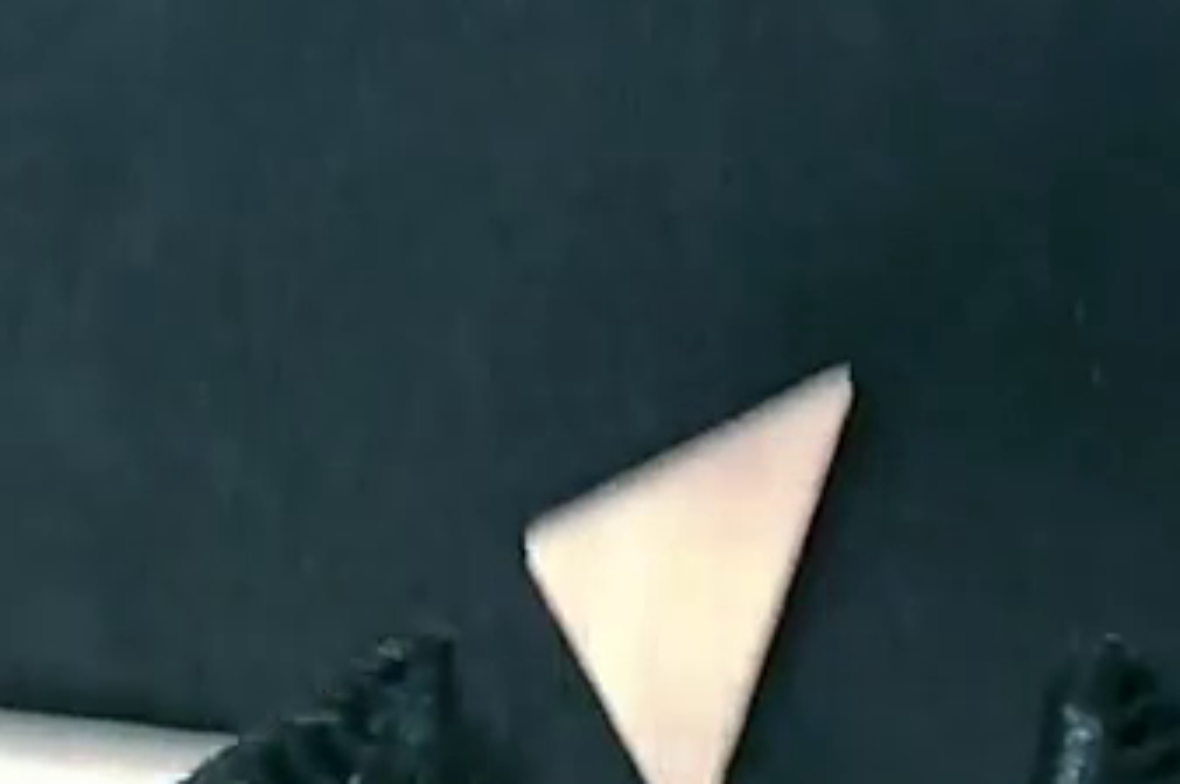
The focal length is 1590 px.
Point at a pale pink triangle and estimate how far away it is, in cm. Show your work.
Location: (688, 582)
Opposite edges: (525, 533), (777, 619)
Size in pixels = √((777 − 525)² + (619 − 533)²) = 266 px
Physical size ≈ 2.7 cm
Distance = focal length × physical size / size in pixels = 1590 × 2.7 / 266 = 16.1 cm
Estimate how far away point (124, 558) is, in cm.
16.7
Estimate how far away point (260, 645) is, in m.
0.167
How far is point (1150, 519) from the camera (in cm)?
15.5
